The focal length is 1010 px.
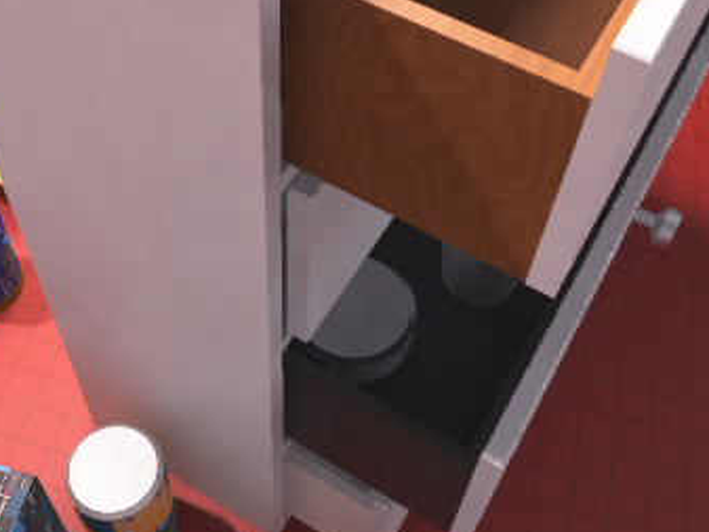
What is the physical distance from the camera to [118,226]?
50.1cm

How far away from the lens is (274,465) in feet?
2.15

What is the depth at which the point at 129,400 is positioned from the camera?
71.6cm

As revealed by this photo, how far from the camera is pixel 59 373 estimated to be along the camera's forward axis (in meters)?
0.84

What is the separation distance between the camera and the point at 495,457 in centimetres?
52.2

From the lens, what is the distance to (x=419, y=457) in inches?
22.43
